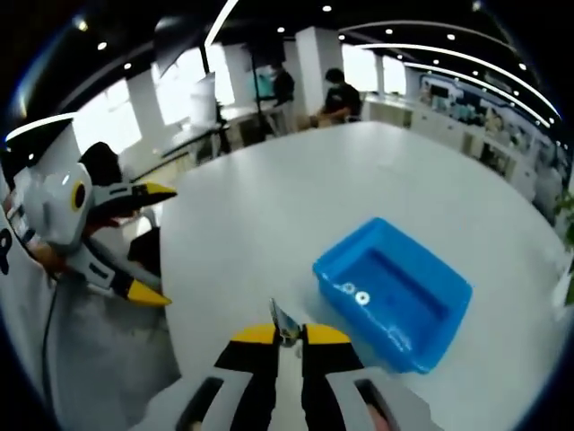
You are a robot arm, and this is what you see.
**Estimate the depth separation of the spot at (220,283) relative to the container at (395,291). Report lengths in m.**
0.047

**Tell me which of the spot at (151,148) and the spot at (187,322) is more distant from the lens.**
spot at (151,148)

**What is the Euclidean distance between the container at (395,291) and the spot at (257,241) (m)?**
0.223

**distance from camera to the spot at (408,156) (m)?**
0.518

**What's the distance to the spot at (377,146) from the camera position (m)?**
0.588

